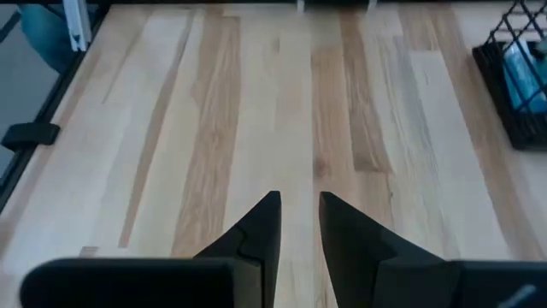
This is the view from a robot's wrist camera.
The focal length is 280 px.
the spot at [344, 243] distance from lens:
7.4 centimeters
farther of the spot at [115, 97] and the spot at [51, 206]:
The spot at [115, 97]
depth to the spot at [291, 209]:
27.4 centimeters
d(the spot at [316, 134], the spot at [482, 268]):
28.4 centimeters
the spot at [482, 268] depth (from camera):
3.4 centimeters
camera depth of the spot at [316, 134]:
31.5 centimeters
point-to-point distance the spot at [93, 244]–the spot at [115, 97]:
18.4 centimeters
